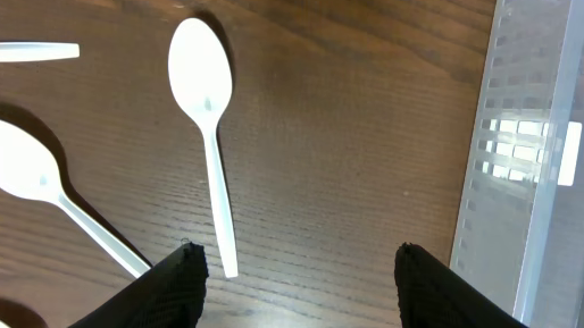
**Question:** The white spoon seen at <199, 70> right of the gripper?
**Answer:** No.

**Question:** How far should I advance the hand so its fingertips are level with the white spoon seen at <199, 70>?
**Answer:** 0.153m.

